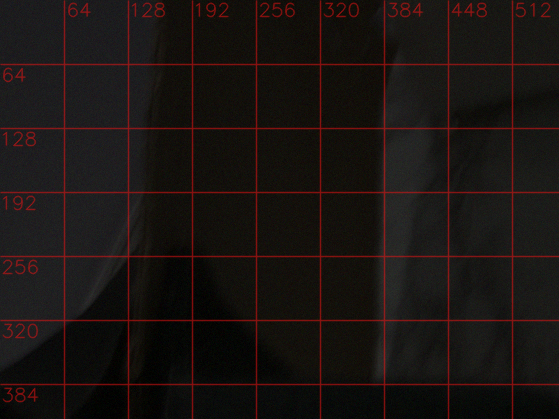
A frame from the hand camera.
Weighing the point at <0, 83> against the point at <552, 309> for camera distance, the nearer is the point at <552, 309>.
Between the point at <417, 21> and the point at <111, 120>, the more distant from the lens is the point at <111, 120>.
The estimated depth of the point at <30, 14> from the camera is 73.8 cm.
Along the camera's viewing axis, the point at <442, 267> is 67.0 cm out.
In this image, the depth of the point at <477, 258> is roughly 66.3 cm.
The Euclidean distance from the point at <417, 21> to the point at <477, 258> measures 22.4 cm.
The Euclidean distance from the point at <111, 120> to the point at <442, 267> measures 45.0 cm.
